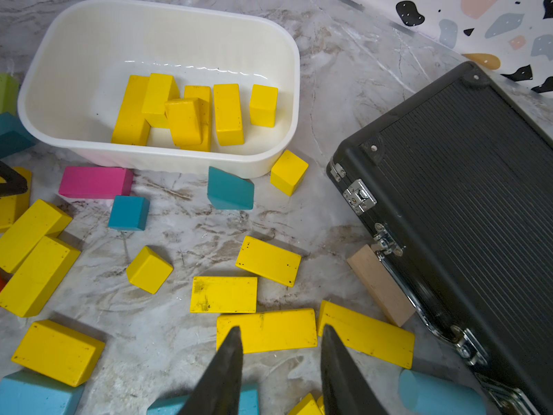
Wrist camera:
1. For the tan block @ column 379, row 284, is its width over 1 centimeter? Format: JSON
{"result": true}
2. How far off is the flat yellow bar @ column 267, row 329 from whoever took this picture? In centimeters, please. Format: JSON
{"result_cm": 21.2}
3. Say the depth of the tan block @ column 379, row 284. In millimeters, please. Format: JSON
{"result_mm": 233}
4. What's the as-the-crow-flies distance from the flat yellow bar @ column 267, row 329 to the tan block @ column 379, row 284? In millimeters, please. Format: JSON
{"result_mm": 117}
